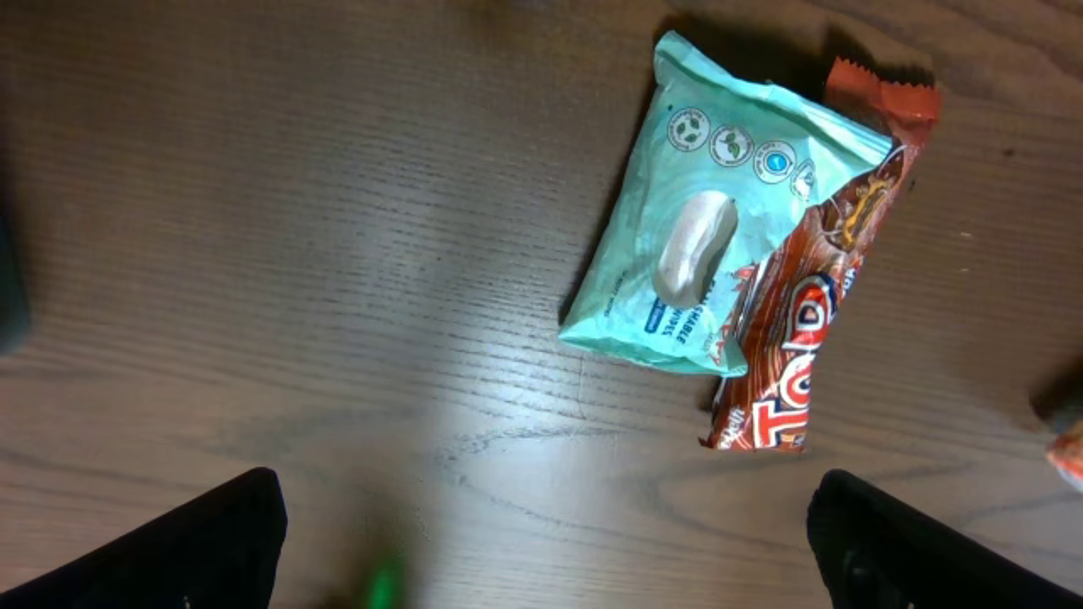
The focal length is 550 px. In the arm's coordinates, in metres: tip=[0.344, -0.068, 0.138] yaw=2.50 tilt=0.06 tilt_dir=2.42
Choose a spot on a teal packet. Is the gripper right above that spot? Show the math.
Teal packet: pixel (747, 153)
Going straight down, the gripper lands at: (521, 227)
Error right in the image ≈ 0.073 m
Error up in the image ≈ 0.038 m
Image right, in the arm's axes = (cos(yaw), sin(yaw)) = (cos(2.50), sin(2.50)) = (-0.801, 0.598)
Image up, in the arm's axes = (-sin(yaw), cos(yaw)) = (-0.598, -0.801)
Move = error right × image right + error up × image up = 0.073 × (-0.801, 0.598) + 0.038 × (-0.598, -0.801) = (-0.081, 0.013) m
Goal = tip + move = (0.344, -0.068) + (-0.081, 0.013) = (0.263, -0.055) m
Distance to move = √((-0.081)² + 0.013²) = 0.082 m
Lined up (within 0.02 m)? 0.082 ≥ 0.02, so no
